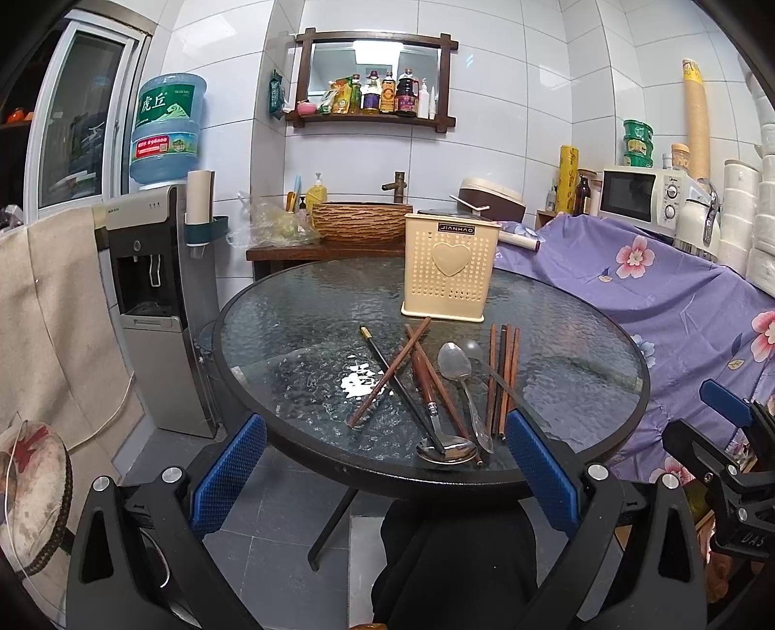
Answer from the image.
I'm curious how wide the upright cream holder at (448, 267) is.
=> ~5.2 inches
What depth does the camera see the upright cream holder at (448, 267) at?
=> ~16.8 inches
